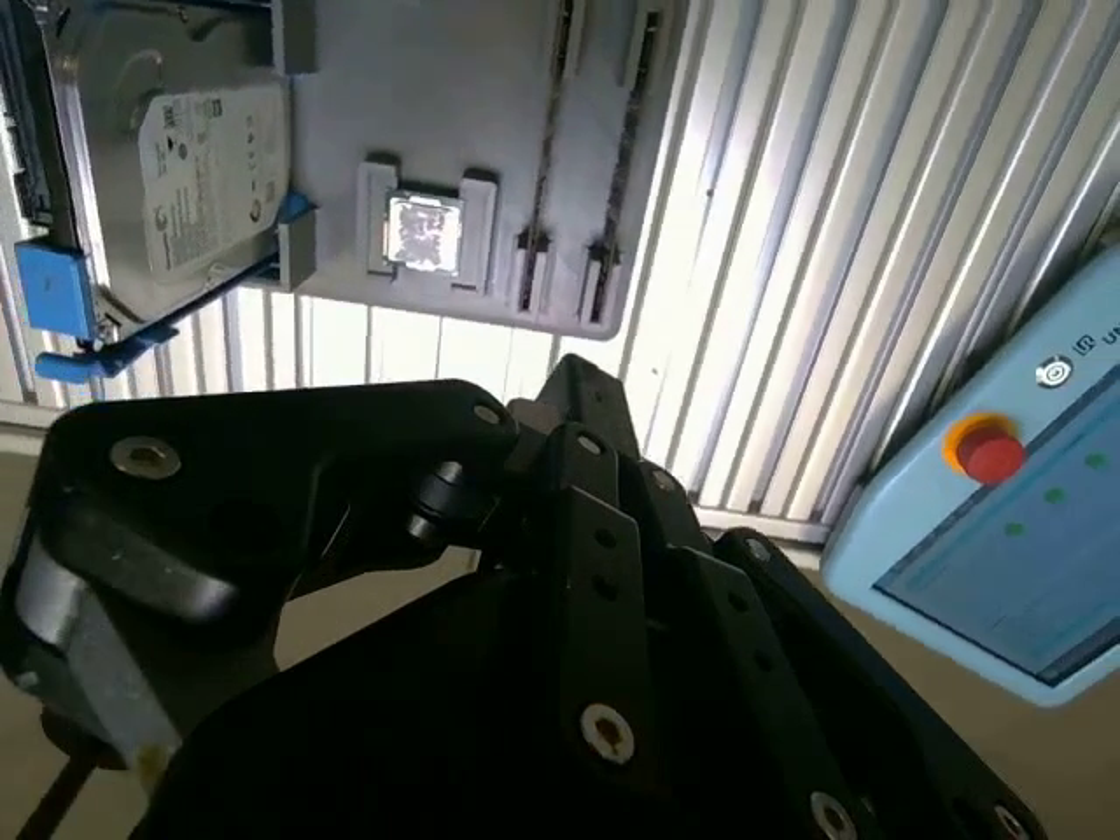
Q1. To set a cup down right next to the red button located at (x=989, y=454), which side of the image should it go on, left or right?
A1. Right.

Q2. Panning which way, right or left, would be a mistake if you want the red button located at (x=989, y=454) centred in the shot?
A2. Left.

